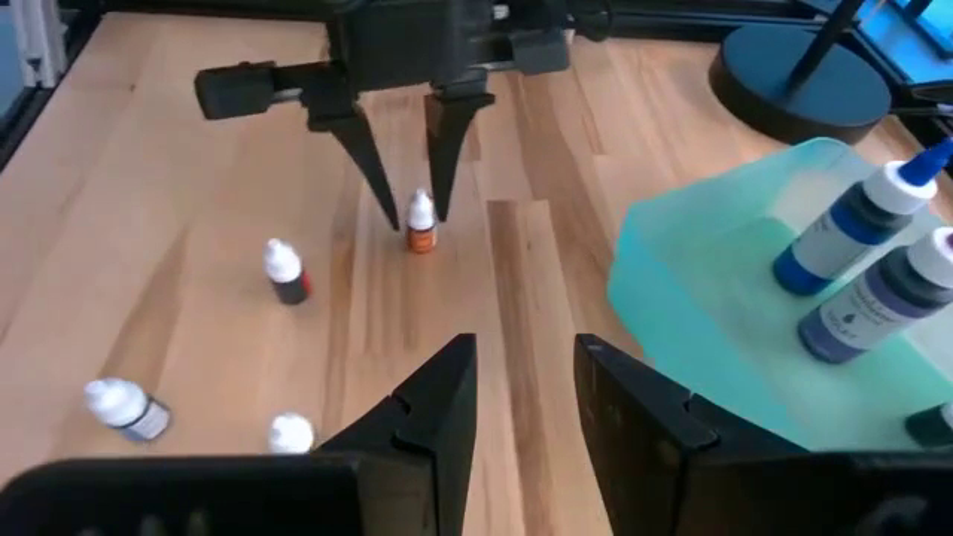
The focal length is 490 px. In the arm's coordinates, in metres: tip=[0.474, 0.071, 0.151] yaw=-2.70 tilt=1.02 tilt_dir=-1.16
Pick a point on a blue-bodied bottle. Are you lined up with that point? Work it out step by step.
Blue-bodied bottle: at (855, 224)
Spot straight below the gripper: (487, 506)
Gap right in the picture ≈ 0.200 m
Gap up in the picture ≈ 0.132 m
Picture right, in the arm's axes = (cos(yaw), sin(yaw)) = (cos(-2.70), sin(-2.70)) = (-0.904, -0.427)
Picture up, in the arm's axes = (-sin(yaw), cos(yaw)) = (0.427, -0.904)
Move = gap right * picture right + gap up * picture up = 0.200 * (-0.904, -0.427) + 0.132 * (0.427, -0.904) = (-0.124, -0.205) m
Goal = tip + move = (0.474, 0.071) + (-0.124, -0.205) = (0.350, -0.134) m
Length of the move = sqrt((-0.124)^2 + (-0.205)^2) = 0.240 m
Lined up (within 0.02 m)? 0.240 >= 0.02, so no
